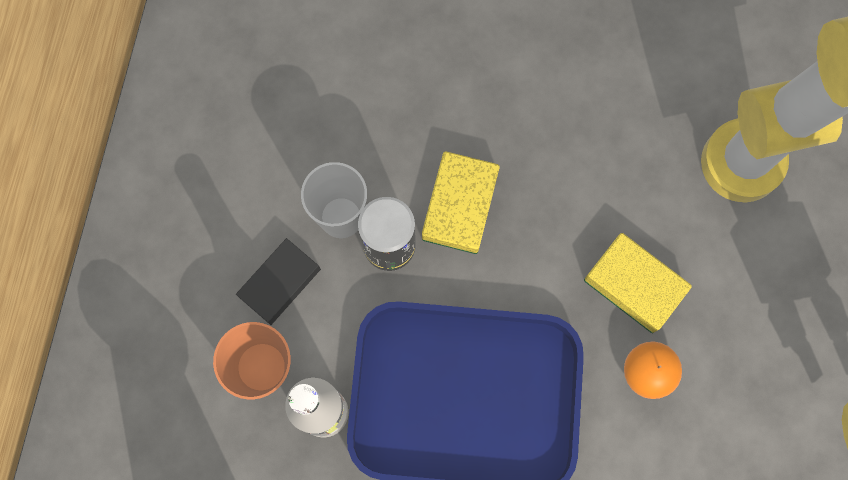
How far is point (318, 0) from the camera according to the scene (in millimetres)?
1420

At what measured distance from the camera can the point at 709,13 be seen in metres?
1.416

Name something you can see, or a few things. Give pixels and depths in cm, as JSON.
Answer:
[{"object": "cup", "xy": [334, 198], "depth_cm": 135.2}, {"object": "can", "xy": [387, 233], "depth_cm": 122.5}]

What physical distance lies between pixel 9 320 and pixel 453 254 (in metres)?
0.532

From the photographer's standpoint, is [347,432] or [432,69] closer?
[347,432]

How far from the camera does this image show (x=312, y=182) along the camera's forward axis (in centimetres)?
126.5

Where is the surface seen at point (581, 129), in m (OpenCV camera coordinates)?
(0.205, -0.144, 1.381)

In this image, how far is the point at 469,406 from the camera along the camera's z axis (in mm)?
1299

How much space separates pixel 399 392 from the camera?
130.3 cm

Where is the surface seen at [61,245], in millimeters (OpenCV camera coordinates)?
(-451, 7, 1321)

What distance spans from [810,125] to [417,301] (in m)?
0.508

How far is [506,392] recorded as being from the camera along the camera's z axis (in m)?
1.303

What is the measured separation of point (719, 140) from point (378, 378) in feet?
1.714

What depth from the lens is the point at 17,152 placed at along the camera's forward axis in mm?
1146

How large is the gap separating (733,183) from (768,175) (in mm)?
46

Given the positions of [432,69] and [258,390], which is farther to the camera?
[432,69]

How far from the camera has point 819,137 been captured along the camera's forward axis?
1.166 metres

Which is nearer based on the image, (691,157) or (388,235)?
(388,235)
